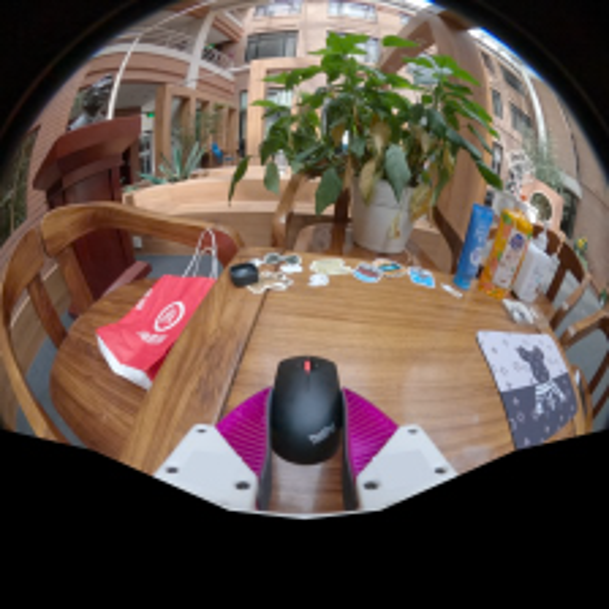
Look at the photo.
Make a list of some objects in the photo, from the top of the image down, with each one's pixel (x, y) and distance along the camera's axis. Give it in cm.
blue cylindrical can: [477, 237]; 31.8 cm
wooden chair: [455, 243]; 65.7 cm
colorful sticker: [327, 265]; 39.9 cm
colorful sticker: [387, 267]; 40.8 cm
small black object: [240, 273]; 32.8 cm
colorful sticker: [365, 273]; 38.4 cm
colorful sticker: [420, 275]; 39.7 cm
red paper bag: [134, 346]; 36.5 cm

